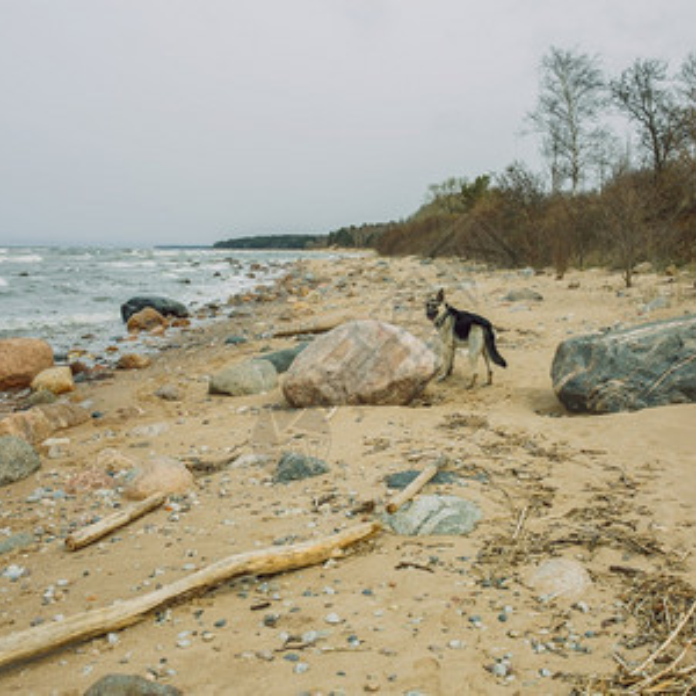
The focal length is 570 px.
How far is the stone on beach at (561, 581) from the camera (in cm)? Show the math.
Edges: (523, 578), (591, 579)
True size ≈ 36.9 cm
Apparent size = √((591 − 523)² + (579 − 578)²) = 68 px
Depth = focal length × true size / apparent size = 570 × 36.9 / 68 = 309.3 cm
